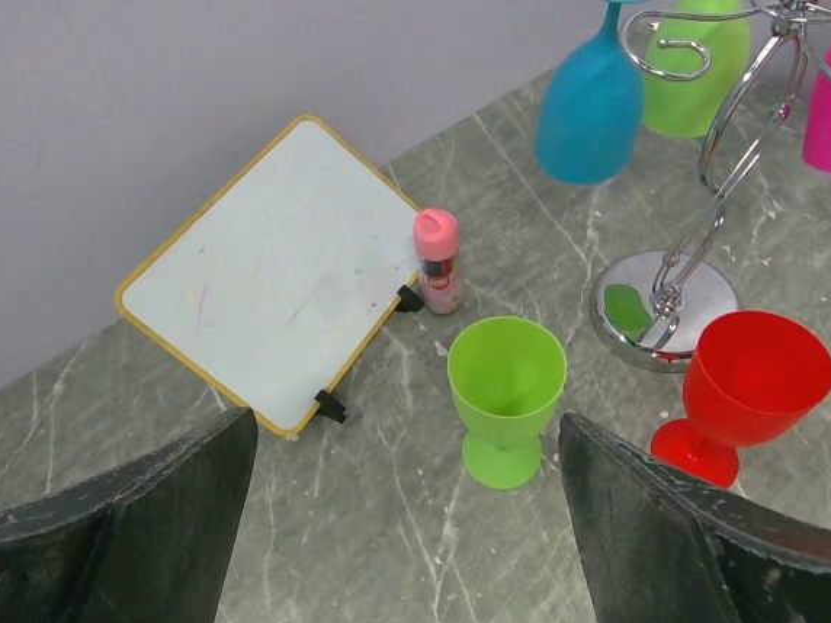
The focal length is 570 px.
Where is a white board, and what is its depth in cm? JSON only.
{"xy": [272, 289], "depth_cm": 56.8}
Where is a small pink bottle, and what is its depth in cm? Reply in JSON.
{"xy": [436, 225], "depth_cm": 52.5}
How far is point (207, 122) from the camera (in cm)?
58.9
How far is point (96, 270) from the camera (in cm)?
62.8
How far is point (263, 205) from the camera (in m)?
0.581
